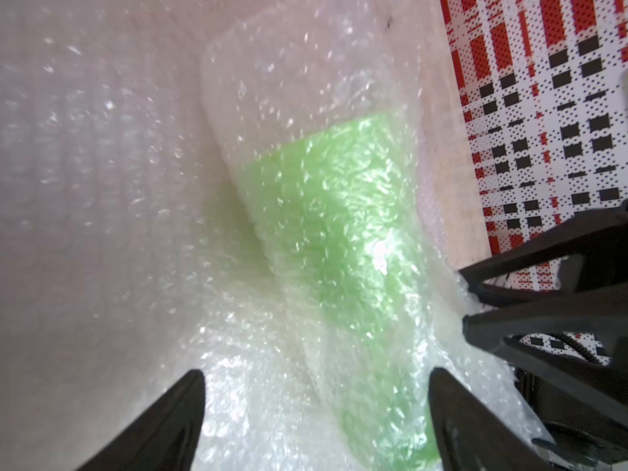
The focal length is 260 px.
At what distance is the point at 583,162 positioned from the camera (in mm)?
448

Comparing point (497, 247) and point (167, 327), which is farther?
point (497, 247)

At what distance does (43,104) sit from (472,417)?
7.26 inches

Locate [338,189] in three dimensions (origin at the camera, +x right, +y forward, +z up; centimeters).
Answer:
(1.0, 10.7, 1.8)

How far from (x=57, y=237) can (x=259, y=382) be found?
0.121m

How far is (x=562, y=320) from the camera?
113 millimetres

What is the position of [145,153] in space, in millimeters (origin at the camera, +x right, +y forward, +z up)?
(-82, 129, 37)

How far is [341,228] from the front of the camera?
0.112 meters

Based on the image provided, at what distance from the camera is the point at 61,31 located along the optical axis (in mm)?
114

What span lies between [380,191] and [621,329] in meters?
0.106

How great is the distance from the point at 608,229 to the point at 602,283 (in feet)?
0.094

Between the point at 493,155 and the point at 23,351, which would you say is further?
the point at 493,155

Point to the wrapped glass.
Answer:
(342,229)

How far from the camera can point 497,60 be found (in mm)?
484

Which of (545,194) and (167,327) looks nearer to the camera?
(167,327)

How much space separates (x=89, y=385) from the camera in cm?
11.0

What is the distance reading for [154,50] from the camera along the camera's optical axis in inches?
5.37

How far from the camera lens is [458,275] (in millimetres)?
154
